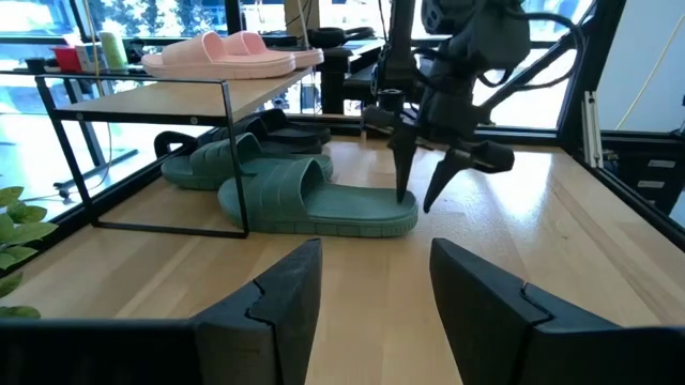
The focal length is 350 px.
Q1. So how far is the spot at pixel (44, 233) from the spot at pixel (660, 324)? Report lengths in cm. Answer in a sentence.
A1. In the real scene, the spot at pixel (44, 233) and the spot at pixel (660, 324) are separated by 48.8 cm, point to point.

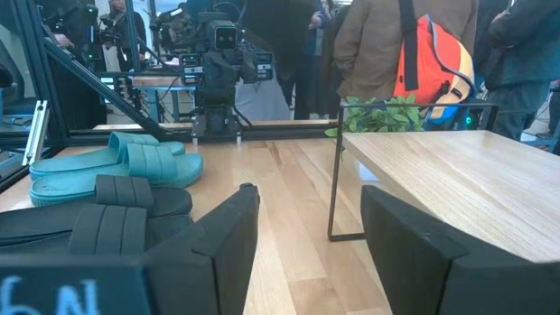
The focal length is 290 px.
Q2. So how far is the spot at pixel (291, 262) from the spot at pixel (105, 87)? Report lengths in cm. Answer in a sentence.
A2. In the real scene, the spot at pixel (291, 262) and the spot at pixel (105, 87) are separated by 58.8 cm, point to point.

